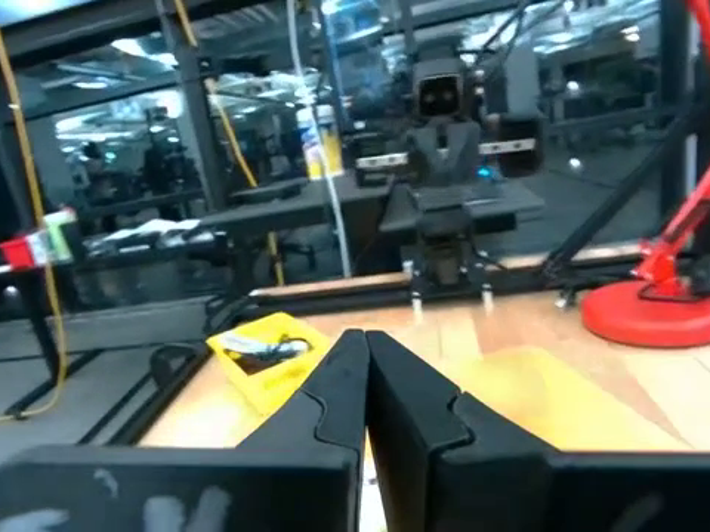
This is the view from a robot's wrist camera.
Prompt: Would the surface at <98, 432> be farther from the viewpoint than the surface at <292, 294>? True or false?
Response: true

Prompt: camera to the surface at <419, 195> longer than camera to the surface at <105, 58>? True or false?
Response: false

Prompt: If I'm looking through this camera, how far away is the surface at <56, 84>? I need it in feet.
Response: 11.2ft

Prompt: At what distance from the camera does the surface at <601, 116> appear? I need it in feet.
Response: 11.9ft

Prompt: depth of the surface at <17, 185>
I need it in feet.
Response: 11.3ft

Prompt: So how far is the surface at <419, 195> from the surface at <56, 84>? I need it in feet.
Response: 12.3ft

